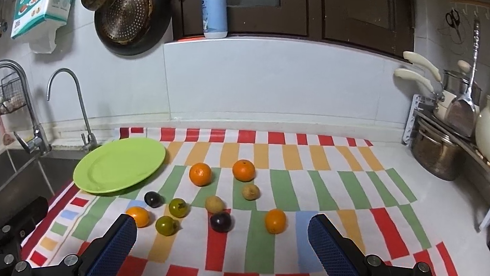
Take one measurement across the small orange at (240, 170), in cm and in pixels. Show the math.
Physical size ≈ 4.0 cm
Edge pixels: (232, 172), (255, 169)
Size in the image = √((255 - 232)² + (172 - 169)²) = 23 px
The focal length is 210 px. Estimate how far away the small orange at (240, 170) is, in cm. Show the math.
Distance = focal length × physical size / size in the image = 210 × 4.0 / 23 = 36.5 cm
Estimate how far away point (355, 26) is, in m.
0.417
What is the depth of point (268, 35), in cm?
47.3
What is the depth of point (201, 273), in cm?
22.0
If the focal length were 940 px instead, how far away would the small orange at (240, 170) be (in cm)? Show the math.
Distance = focal length × physical size / size in the image = 940 × 4.0 / 23 = 163.5 cm
